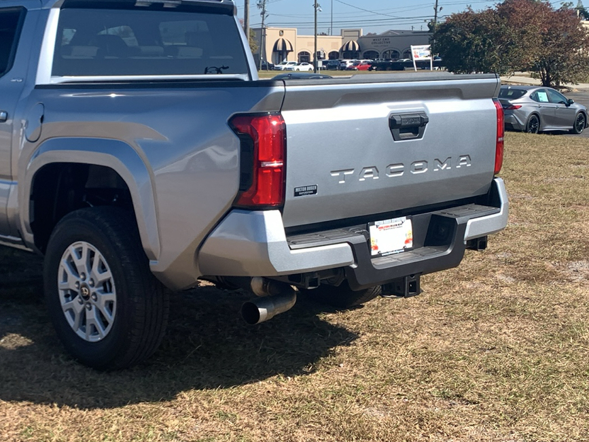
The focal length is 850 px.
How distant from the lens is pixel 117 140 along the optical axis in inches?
165

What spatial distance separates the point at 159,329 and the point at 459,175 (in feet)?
5.94

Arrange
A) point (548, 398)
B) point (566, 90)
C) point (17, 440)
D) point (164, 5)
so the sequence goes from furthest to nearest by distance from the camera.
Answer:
point (566, 90), point (164, 5), point (548, 398), point (17, 440)

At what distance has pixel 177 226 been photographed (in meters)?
3.96

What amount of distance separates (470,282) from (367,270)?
274 cm

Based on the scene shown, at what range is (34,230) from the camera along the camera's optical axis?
15.8 ft

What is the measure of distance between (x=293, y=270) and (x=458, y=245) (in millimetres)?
1165

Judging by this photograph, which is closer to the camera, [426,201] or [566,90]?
[426,201]

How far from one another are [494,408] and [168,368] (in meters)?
1.68

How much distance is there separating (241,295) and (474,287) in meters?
1.74

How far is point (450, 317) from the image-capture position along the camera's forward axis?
572 cm

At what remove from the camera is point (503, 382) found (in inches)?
178

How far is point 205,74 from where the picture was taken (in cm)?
580

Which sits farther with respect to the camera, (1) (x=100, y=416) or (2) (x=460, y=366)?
(2) (x=460, y=366)

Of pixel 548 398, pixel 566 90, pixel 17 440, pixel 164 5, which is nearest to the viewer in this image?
pixel 17 440

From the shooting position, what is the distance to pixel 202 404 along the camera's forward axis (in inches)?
162

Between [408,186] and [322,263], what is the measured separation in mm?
751

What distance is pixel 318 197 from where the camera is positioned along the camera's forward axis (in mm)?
3906

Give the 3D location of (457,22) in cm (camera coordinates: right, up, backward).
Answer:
(859, 1054, -4555)

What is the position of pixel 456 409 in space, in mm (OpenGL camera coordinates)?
(770, -897, -4170)

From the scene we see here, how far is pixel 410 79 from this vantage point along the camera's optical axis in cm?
433

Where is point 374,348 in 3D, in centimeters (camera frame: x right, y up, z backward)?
(46, -75, -505)

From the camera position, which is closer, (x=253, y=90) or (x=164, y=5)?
(x=253, y=90)
